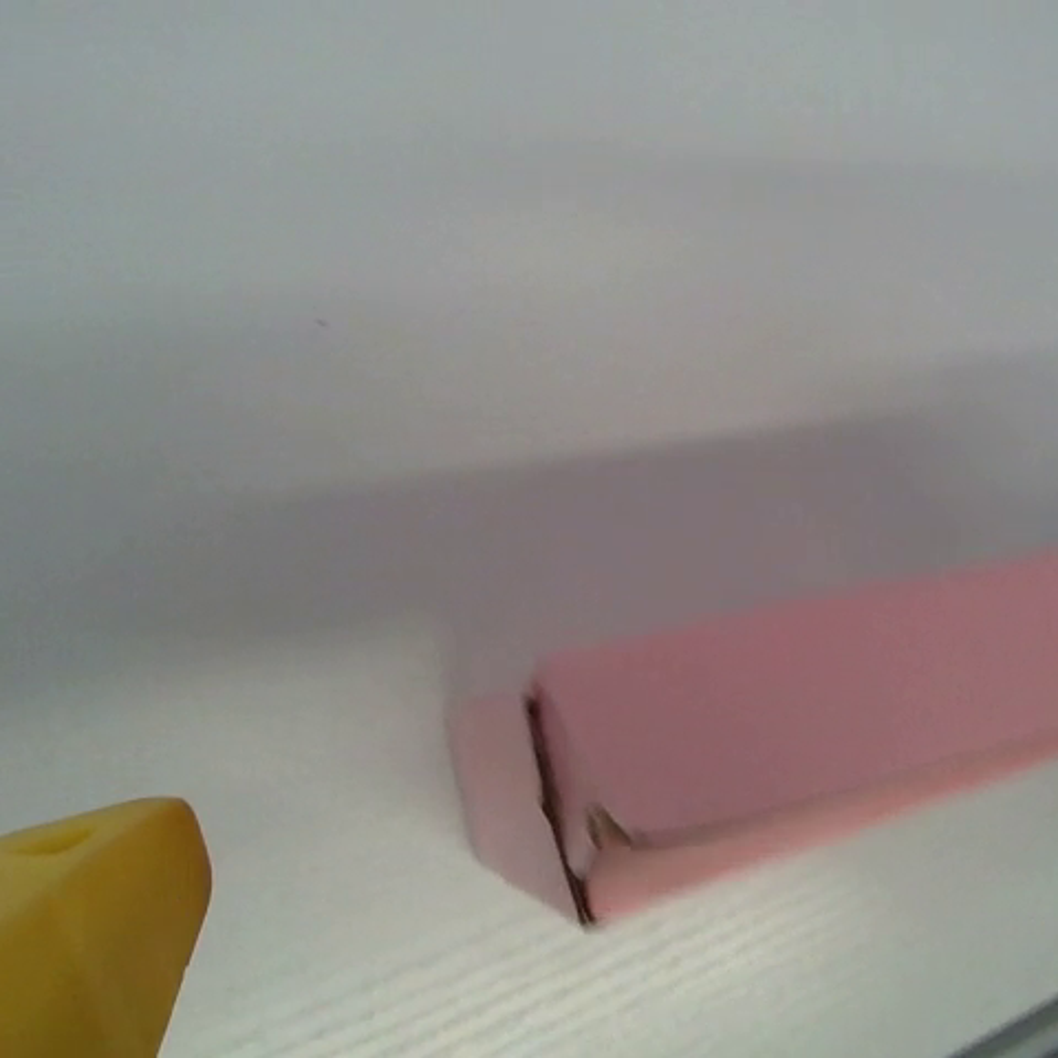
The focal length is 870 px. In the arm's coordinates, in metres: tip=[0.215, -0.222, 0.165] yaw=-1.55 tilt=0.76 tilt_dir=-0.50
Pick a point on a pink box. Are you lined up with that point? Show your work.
Pink box: at (660, 761)
Spot straight below the gripper: (410, 754)
Gap right in the image ~ 0.025 m
Gap up in the image ~ 0.004 m
Image right, in the arm's axes = (cos(yaw), sin(yaw)) = (cos(-1.55), sin(-1.55)) = (0.021, -1.000)
Image up, in the arm's axes = (-sin(yaw), cos(yaw)) = (1.000, 0.021)
Move = gap right * image right + gap up * image up = 0.025 * (0.021, -1.000) + 0.004 * (1.000, 0.021) = (0.005, -0.025) m
Goal = tip + move = (0.215, -0.222) + (0.005, -0.025) = (0.220, -0.247) m
Length of the move = sqrt(0.005**2 + (-0.025)**2) = 0.025 m
Lined up (within 0.02 m)? 0.025 >= 0.02, so no
